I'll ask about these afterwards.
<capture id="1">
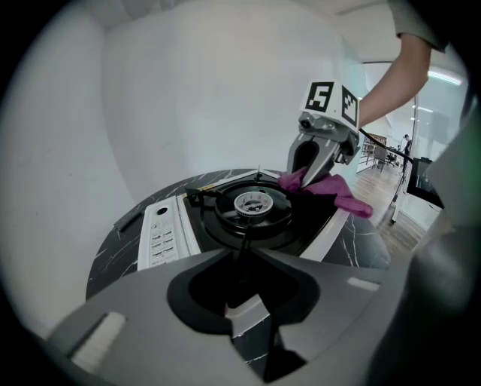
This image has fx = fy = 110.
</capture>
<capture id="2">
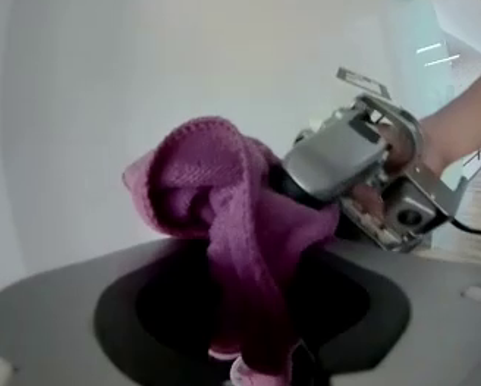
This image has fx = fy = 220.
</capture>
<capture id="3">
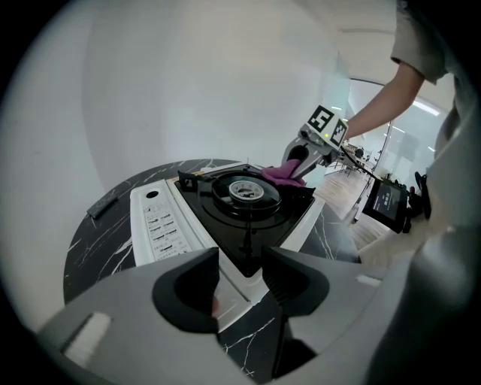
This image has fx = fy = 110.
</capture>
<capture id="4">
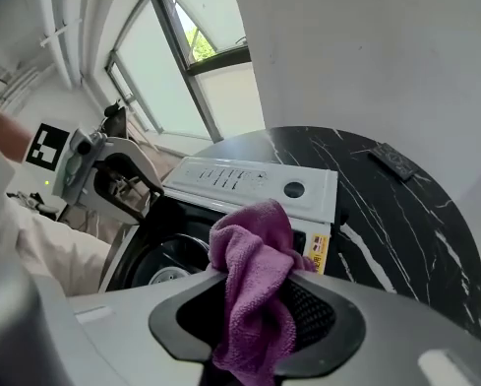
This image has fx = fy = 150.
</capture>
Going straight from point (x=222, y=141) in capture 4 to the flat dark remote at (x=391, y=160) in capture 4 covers 436 millimetres.
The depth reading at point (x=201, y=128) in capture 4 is 1776 millimetres.
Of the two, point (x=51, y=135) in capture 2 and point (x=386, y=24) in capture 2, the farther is point (x=386, y=24) in capture 2.
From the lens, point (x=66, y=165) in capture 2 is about 718 millimetres away.
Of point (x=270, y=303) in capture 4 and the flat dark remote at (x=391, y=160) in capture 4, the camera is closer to point (x=270, y=303) in capture 4.
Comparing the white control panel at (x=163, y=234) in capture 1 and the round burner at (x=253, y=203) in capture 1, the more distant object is the round burner.
